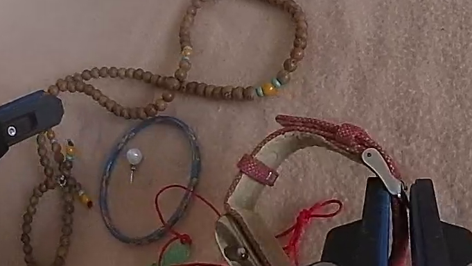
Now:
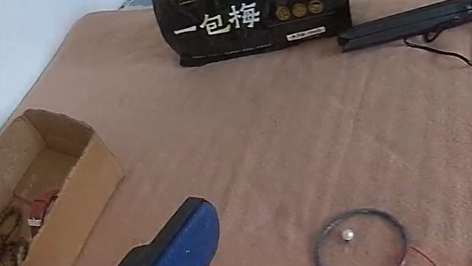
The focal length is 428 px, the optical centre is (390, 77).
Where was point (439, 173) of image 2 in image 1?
[266, 54]
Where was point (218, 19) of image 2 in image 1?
out of view
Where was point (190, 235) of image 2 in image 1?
on the gripper
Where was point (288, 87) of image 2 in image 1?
out of view
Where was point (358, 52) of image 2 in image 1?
out of view
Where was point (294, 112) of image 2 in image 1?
out of view
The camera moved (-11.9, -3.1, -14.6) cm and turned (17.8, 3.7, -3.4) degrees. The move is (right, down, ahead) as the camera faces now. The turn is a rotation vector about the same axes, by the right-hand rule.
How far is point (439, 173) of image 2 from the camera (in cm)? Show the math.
In image 1: (266, 54)
Lens distortion: small
Corrected for the turn = (266, 54) rotated by (-17.8, -3.7, 3.4) degrees = (229, 182)
Shift in x = 229 − 439 = -210 px
Pixels from centre = 229 − 390 = -161 px
Depth = (focal length × move right − pixels from centre × move ahead) / shift = (428 × (-11.9) − (-161) × (-14.6)) / (-210) = (-5093.2 − 2350.6) / (-210) = -7443.8 / (-210) = 35.4 cm
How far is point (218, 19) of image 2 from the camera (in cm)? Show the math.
In image 1: out of view, so can't triangulate
Depth ≈ 48.0 cm
